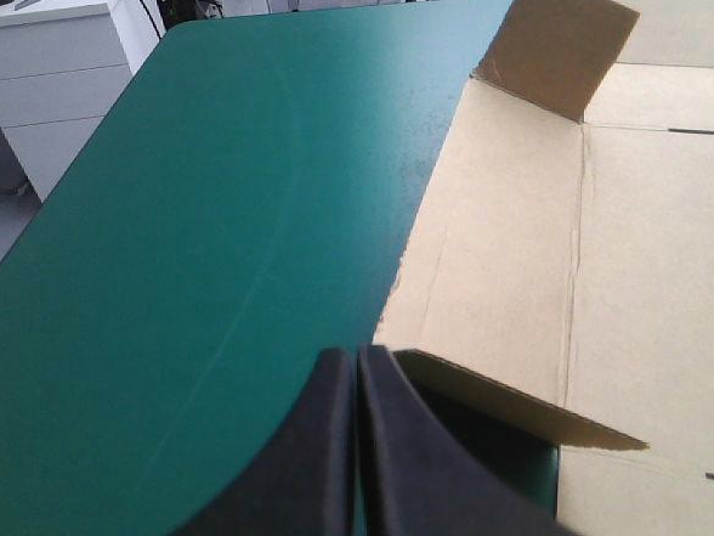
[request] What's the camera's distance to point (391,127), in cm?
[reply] 51.0
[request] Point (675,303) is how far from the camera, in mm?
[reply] 344
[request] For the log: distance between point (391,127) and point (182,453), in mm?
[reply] 318
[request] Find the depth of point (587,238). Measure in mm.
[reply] 380
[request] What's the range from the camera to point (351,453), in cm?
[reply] 9.9
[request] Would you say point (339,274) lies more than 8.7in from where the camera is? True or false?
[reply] True
